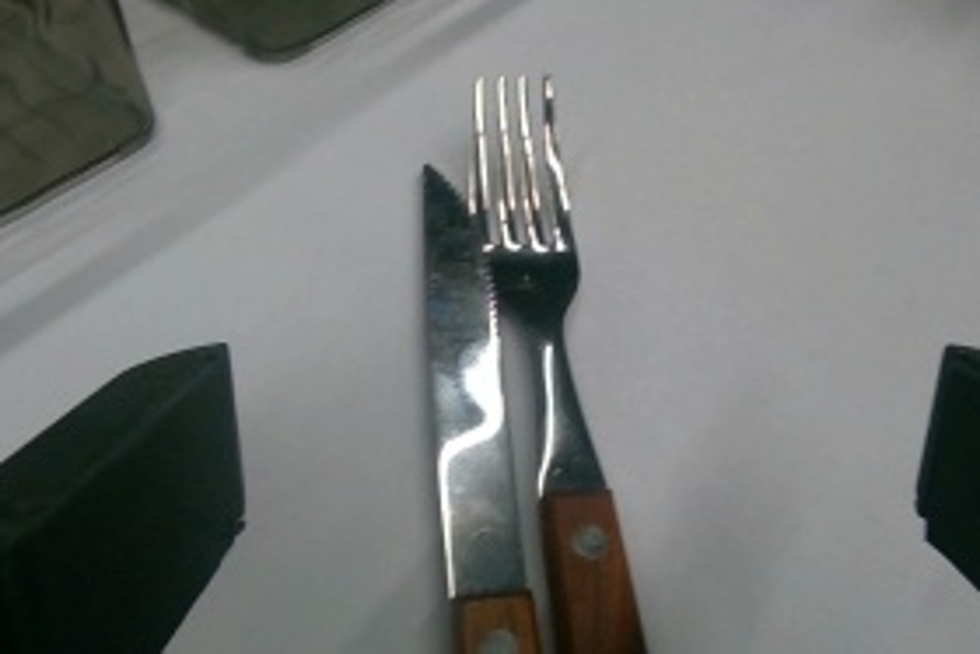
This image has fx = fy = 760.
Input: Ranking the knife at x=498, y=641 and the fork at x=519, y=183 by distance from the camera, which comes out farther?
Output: fork
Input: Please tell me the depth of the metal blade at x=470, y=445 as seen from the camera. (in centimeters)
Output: 14.3
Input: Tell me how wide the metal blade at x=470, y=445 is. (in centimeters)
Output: 1.3
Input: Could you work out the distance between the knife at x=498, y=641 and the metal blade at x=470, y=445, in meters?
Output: 0.037
